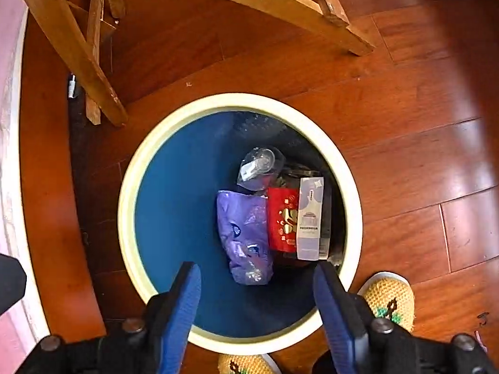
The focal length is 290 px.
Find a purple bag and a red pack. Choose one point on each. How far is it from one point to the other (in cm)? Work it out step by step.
Purple bag: at (244, 241), depth ≈ 40.1 cm
Red pack: at (282, 222), depth ≈ 40.7 cm
Offset in the image plane ≈ 5.9 cm
Depth offset = 40.7 - 40.1 = 0.6 cm
Distance = √(offset in the image plane² + depth offset²) = √(5.9² + 0.6²) = 5.9 cm
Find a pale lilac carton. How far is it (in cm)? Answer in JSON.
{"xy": [309, 220], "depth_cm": 38.9}
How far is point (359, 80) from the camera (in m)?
0.445
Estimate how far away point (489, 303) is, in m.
0.372
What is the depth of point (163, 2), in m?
0.567
